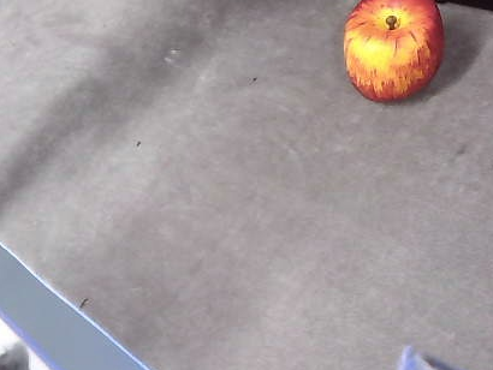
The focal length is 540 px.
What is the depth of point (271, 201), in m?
0.424
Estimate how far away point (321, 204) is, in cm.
40.6
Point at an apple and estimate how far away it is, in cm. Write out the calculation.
Position in the image: (392, 42)
Opposite edges: (344, 43), (444, 43)
Span in the image = 444 − 344 = 100 px
Physical span ≈ 6.7 cm
Depth = focal length × physical span / span in the image = 540 × 6.7 / 100 = 36.2 cm
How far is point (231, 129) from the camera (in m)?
0.470
